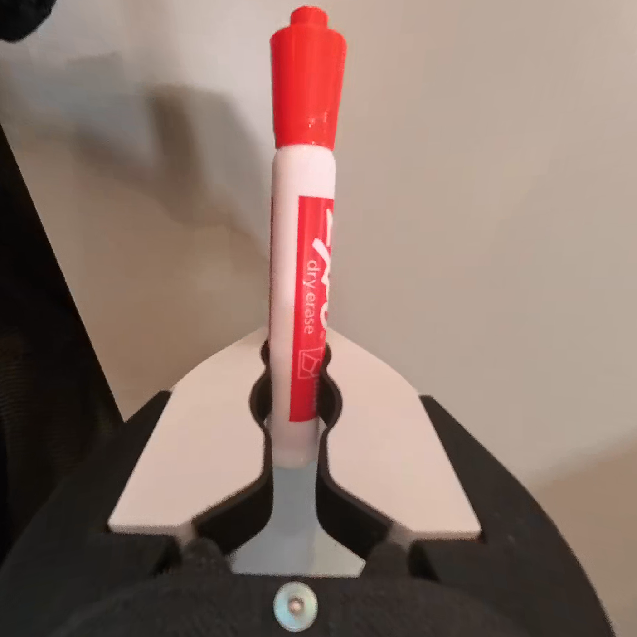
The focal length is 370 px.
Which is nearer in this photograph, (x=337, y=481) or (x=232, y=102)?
(x=337, y=481)

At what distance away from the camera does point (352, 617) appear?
0.150ft

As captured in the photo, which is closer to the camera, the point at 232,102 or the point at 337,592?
the point at 337,592

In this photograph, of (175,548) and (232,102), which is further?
(232,102)

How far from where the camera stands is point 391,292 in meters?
0.178

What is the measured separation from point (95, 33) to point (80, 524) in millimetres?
210

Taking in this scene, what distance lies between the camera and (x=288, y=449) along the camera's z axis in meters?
0.108

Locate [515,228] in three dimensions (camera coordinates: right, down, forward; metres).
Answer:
(0.097, -0.043, 0.194)

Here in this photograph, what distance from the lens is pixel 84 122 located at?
167 millimetres

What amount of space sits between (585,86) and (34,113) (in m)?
0.270

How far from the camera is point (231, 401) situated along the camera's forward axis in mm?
90

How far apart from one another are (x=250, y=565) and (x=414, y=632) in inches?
5.07

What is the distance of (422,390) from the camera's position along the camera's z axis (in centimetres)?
17.2

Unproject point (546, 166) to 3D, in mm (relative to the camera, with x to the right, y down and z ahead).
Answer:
(114, -75, 202)

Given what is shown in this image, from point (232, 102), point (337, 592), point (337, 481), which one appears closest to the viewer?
point (337, 592)

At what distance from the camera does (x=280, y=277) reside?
0.334ft

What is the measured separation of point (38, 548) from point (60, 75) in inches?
7.78

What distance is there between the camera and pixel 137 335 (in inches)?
6.11

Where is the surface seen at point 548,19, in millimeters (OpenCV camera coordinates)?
(118, -153, 215)

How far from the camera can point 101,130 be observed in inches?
6.59

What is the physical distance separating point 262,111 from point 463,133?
0.100 meters

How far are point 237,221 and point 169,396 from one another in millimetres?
103

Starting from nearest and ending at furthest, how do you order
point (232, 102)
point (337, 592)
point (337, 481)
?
point (337, 592)
point (337, 481)
point (232, 102)
